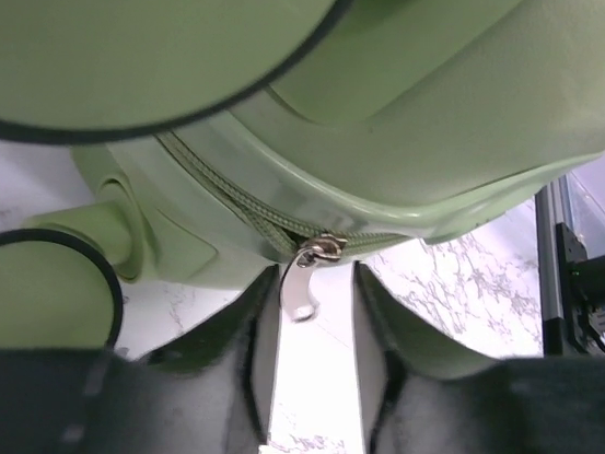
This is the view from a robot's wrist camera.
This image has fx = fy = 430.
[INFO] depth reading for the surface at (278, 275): 14 cm
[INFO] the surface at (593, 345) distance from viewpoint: 50 cm
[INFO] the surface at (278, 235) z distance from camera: 13 cm
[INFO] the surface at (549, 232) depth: 57 cm
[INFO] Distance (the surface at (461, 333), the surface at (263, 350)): 30 cm
